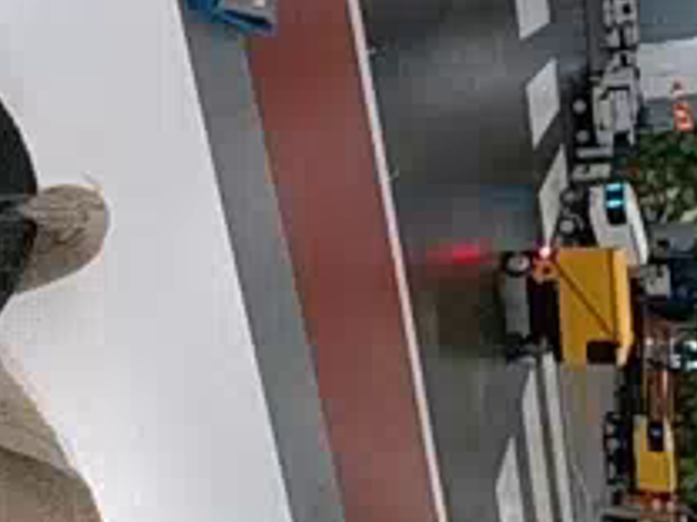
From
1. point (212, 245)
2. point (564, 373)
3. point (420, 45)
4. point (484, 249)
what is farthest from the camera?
point (564, 373)

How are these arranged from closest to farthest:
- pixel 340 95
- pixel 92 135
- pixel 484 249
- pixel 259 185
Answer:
pixel 92 135
pixel 259 185
pixel 340 95
pixel 484 249

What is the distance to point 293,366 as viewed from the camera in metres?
2.14

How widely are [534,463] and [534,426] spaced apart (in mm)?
259

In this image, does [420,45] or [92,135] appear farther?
[420,45]

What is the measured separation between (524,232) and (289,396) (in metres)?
4.03

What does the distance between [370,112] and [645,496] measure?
24.702 ft

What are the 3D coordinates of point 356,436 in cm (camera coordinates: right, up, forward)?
(2.1, -60.3, 257.1)

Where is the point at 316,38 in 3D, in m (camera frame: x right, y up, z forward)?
(-0.110, 0.751, 2.396)

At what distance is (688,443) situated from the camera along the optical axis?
9.79m

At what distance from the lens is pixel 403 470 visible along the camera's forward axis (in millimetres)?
3013

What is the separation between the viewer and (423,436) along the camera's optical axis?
324.6 centimetres

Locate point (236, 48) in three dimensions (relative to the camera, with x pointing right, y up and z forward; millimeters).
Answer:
(-306, 578, 1915)

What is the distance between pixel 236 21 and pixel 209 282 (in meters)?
1.58

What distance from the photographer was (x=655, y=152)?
8.69 metres

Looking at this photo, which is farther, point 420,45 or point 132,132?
point 420,45

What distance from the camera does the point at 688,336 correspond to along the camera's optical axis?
1272.6 centimetres

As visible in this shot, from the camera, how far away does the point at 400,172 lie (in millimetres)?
3136

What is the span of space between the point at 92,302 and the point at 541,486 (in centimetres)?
583.4

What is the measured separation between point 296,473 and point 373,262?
3.064ft

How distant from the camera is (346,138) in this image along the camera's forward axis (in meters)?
2.60

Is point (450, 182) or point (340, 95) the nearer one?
point (340, 95)

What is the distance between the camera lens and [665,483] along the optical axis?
8.68m
